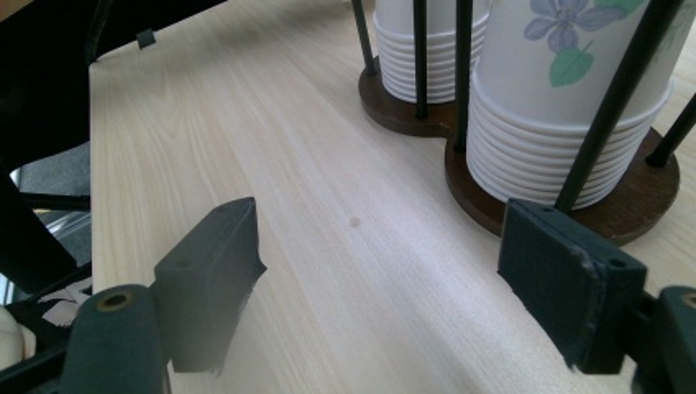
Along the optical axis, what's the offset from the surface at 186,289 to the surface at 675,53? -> 5.1 centimetres
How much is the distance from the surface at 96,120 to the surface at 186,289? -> 35.3 centimetres
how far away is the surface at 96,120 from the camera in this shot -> 33.5 centimetres
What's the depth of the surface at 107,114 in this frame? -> 33.8 centimetres
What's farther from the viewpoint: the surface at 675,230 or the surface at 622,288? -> the surface at 675,230
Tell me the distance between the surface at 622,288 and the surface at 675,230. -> 13.8 centimetres
